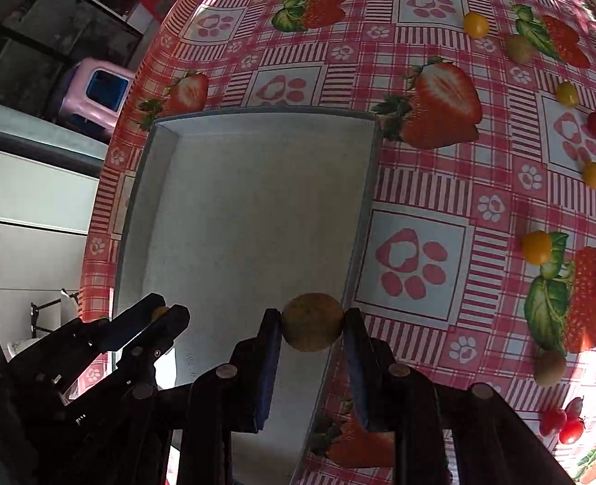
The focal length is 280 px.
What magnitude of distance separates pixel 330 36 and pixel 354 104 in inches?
3.36

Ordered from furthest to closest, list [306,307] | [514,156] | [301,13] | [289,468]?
1. [301,13]
2. [289,468]
3. [514,156]
4. [306,307]

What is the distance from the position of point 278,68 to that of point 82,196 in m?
1.291

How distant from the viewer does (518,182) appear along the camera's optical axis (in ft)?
0.464

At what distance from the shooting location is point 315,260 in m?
0.187

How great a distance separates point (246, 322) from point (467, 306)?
0.155m

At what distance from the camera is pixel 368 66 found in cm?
19.1

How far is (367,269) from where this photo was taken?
177 millimetres

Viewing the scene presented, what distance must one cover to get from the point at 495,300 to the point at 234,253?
0.614 ft

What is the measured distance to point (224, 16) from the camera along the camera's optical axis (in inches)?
10.33

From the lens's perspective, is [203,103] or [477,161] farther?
[203,103]

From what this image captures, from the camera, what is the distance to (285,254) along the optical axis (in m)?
0.195

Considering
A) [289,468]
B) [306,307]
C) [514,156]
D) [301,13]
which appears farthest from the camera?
[301,13]

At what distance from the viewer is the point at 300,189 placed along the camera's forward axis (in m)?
0.197

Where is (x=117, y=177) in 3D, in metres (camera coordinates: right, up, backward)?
(-0.186, 0.067, -0.242)

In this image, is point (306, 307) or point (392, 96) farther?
point (392, 96)

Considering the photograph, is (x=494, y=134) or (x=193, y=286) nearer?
(x=494, y=134)

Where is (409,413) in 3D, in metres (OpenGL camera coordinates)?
(0.027, -0.042, -0.056)

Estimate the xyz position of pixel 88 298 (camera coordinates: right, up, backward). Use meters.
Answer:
(-0.218, -0.056, -0.229)

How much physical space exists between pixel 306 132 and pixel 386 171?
64 mm

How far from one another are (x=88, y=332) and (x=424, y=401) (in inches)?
7.80

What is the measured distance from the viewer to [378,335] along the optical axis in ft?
0.553

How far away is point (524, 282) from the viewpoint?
5.32 inches
